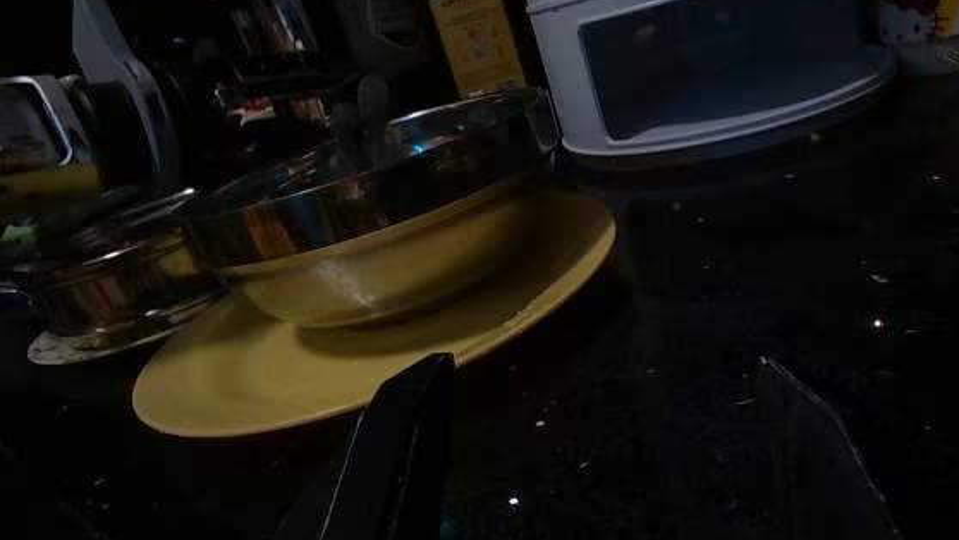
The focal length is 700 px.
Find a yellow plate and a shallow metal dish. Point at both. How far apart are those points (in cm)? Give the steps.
Yellow plate: pixel (243, 372), depth ~ 29.1 cm
Shallow metal dish: pixel (327, 248), depth ~ 24.3 cm
Offset in the image plane ~ 7.1 cm
Depth offset = 29.1 - 24.3 = 4.8 cm
Straight-line distance = sqrt(offset in the image plane**2 + depth offset**2) = sqrt(7.1**2 + 4.8**2) = 8.6 cm
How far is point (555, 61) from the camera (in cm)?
45.5
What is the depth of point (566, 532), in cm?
16.9
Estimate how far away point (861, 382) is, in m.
0.19
